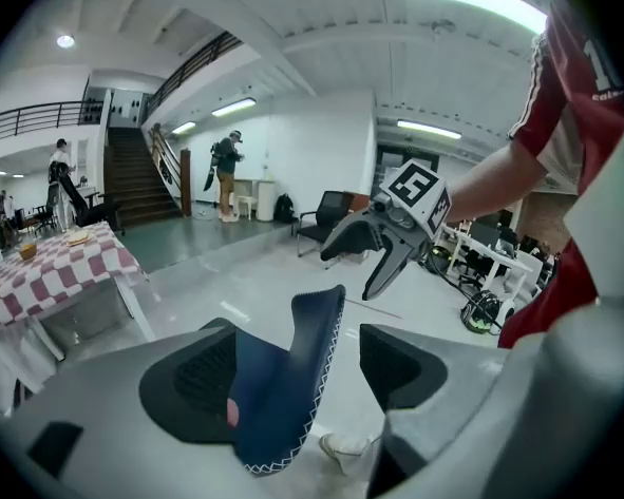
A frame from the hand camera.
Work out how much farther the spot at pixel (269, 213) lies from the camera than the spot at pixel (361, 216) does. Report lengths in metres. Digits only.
2.55

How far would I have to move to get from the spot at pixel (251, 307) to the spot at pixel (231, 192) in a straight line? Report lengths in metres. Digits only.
2.18

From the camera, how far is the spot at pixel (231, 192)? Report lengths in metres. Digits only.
2.52

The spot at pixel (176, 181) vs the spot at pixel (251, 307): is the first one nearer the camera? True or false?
false

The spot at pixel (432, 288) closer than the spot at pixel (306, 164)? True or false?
true

